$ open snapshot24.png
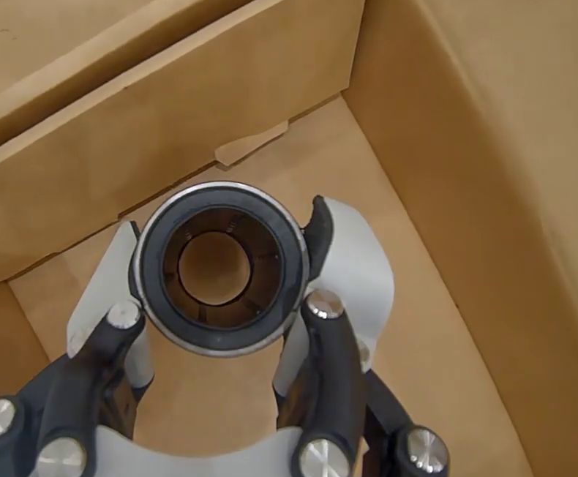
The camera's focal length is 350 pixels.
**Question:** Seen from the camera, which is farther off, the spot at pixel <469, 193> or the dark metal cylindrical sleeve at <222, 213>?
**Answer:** Probably the spot at pixel <469, 193>.

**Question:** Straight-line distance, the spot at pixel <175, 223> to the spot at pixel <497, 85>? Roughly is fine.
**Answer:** Roughly 10 cm.

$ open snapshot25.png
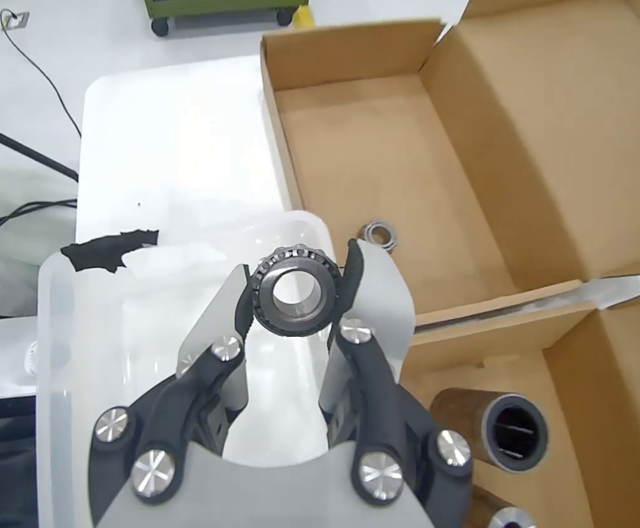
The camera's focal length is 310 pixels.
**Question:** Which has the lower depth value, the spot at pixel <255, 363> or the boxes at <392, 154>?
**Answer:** The closer one is the spot at pixel <255, 363>.

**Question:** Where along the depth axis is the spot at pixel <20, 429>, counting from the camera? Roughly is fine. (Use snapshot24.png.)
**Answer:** Depth: 6 cm.

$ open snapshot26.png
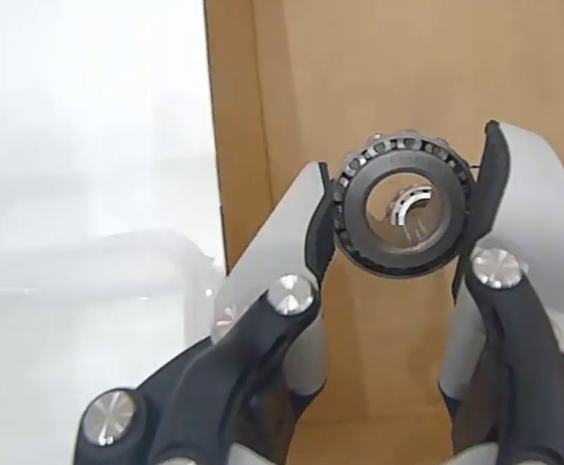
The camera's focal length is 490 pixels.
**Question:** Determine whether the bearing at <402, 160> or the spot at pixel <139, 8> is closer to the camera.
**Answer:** The bearing at <402, 160>, by the look of it.

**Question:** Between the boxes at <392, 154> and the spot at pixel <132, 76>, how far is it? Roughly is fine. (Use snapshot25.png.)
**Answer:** They're about 33 cm apart.

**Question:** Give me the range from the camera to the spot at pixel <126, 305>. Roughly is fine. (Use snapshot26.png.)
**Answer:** That's 26 cm.

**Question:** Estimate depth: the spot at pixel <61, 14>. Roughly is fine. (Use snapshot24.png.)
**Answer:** I'd estimate 15 cm.

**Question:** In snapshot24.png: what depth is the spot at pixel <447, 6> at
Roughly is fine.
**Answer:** Depth: 11 cm.

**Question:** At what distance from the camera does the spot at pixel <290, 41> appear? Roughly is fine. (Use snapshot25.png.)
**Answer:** About 31 cm.

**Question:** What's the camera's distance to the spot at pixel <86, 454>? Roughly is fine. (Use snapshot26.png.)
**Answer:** Around 8 cm.

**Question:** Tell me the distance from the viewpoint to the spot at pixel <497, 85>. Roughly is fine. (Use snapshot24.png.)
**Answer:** 11 cm or so.

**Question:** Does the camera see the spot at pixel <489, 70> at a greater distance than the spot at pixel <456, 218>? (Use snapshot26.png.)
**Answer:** Yep.

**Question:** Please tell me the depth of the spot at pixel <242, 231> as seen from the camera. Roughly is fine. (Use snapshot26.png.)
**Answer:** Its depth is about 20 cm.

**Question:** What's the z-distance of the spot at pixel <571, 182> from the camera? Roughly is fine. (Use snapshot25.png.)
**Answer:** Estimated at 28 cm.

